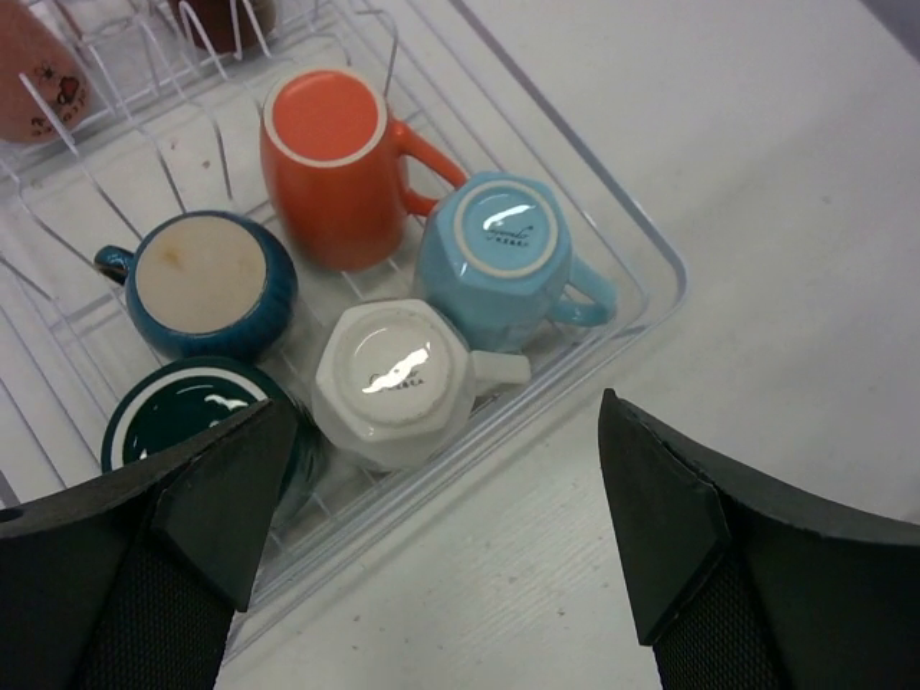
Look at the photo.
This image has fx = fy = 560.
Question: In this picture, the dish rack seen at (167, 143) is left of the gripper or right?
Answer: Pretty sure it's left.

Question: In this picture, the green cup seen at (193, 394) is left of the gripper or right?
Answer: Pretty sure it's left.

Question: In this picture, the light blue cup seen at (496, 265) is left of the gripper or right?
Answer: Pretty sure it's right.

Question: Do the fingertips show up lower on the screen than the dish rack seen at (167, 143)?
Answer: Yes.

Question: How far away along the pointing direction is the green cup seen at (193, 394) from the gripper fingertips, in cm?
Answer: Still 6.6 cm.

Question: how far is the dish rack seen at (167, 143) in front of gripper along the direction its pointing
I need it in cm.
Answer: 28.3 cm from the fingertips.

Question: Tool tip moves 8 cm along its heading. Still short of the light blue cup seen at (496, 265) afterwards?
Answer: Yes

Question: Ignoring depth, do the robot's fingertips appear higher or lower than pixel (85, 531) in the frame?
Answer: In the frame, the robot's fingertips appear higher than pixel (85, 531).

